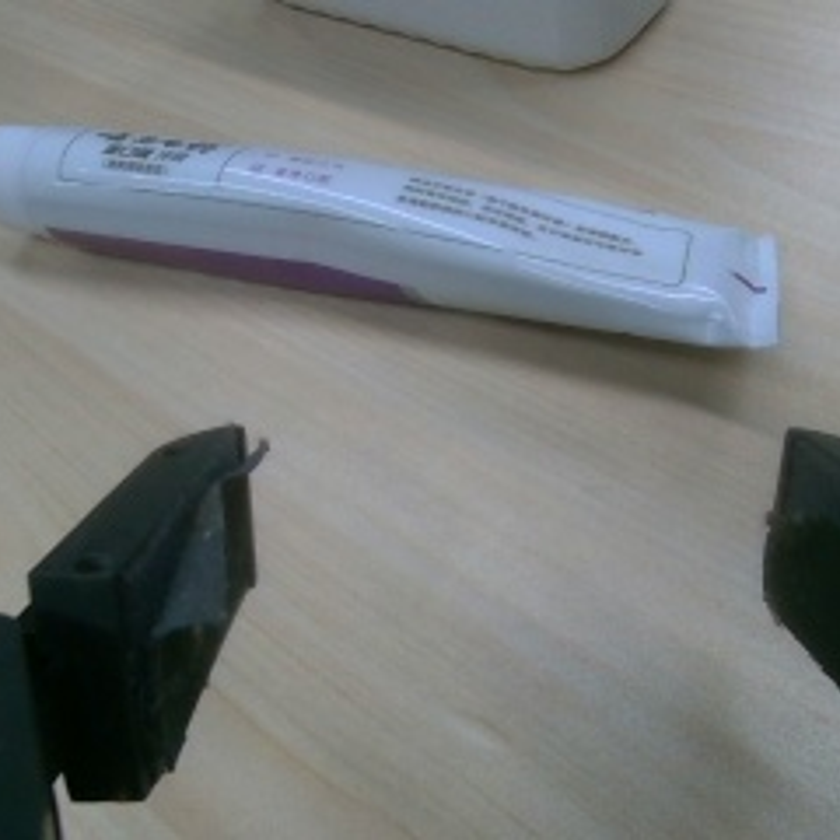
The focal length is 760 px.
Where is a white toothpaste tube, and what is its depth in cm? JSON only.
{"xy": [334, 225], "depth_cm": 16.7}
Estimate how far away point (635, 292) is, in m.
0.151
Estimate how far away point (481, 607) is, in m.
0.140
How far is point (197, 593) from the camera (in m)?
0.079
